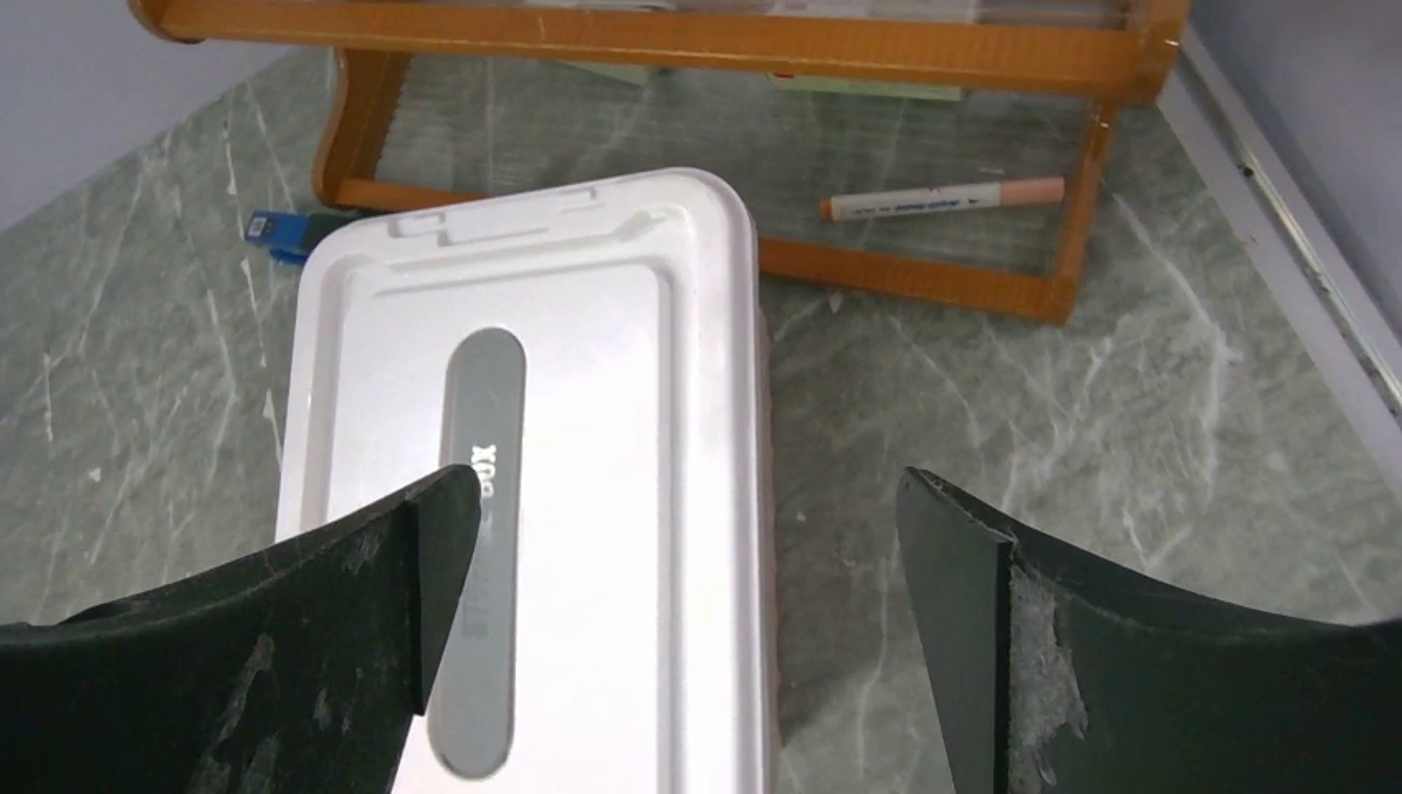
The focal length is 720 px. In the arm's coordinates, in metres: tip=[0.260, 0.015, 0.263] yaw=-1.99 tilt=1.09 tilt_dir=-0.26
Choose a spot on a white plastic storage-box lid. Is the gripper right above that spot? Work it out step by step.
White plastic storage-box lid: pixel (528, 343)
Where the gripper would land: (843, 517)
Offset right in the picture ≈ -0.102 m
Offset up in the picture ≈ 0.064 m
Picture right, in the arm's axes = (cos(yaw), sin(yaw)) = (cos(-1.99), sin(-1.99)) = (-0.407, -0.913)
Picture up, in the arm's axes = (-sin(yaw), cos(yaw)) = (0.913, -0.407)
Move = offset right · picture right + offset up · picture up = -0.102 · (-0.407, -0.913) + 0.064 · (0.913, -0.407) = (0.100, 0.067) m
Goal = tip + move = (0.260, 0.015) + (0.100, 0.067) = (0.360, 0.082) m
Length of the move = √(0.100² + 0.067²) = 0.120 m
Lined up (within 0.02 m)? 0.120 ≥ 0.02, so no
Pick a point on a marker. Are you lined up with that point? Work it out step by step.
Marker: pixel (1019, 191)
Where the gripper would land: (843, 517)
Offset right in the picture ≈ 0.098 m
Offset up in the picture ≈ 0.163 m
Picture right, in the arm's axes = (cos(yaw), sin(yaw)) = (cos(-1.99), sin(-1.99)) = (-0.407, -0.913)
Picture up, in the arm's axes = (-sin(yaw), cos(yaw)) = (0.913, -0.407)
Move = offset right · picture right + offset up · picture up = 0.098 · (-0.407, -0.913) + 0.163 · (0.913, -0.407) = (0.109, -0.156) m
Goal = tip + move = (0.260, 0.015) + (0.109, -0.156) = (0.369, -0.141) m
Length of the move = √(0.109² + (-0.156)²) = 0.190 m
Lined up (within 0.02 m)? 0.190 ≥ 0.02, so no
